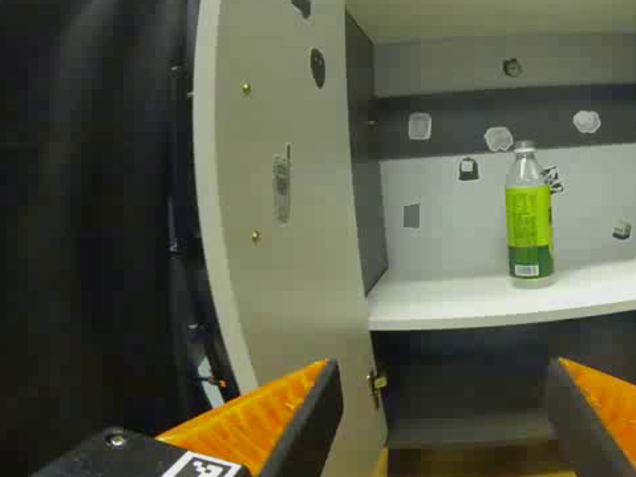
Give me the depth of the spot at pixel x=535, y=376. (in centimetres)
56.7

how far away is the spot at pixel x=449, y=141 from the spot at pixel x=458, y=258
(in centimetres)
22.6

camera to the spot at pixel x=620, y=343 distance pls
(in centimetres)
56.6

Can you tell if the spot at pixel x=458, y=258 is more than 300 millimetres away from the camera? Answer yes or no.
yes

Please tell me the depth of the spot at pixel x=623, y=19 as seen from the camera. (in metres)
0.442

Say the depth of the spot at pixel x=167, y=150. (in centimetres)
80.7

